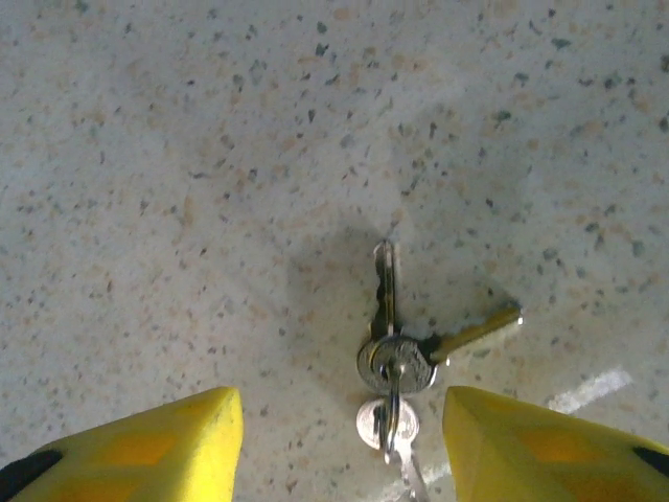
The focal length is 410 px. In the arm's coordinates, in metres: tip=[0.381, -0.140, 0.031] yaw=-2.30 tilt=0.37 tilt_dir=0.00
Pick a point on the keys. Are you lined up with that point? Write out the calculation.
Keys: at (397, 354)
Spot straight below the gripper: (358, 372)
Gap right in the picture ≈ 0.011 m
Gap up in the picture ≈ 0.007 m
Picture right, in the arm's axes = (cos(yaw), sin(yaw)) = (cos(-2.30), sin(-2.30)) = (-0.666, -0.746)
Picture up, in the arm's axes = (-sin(yaw), cos(yaw)) = (0.746, -0.666)
Move = gap right × picture right + gap up × picture up = 0.011 × (-0.666, -0.746) + 0.007 × (0.746, -0.666) = (-0.002, -0.013) m
Target = tip + move = (0.381, -0.140) + (-0.002, -0.013) = (0.379, -0.153) m
Length of the move = √((-0.002)² + (-0.013)²) = 0.013 m
Lined up (within 0.02 m)? 0.013 < 0.02, so yes
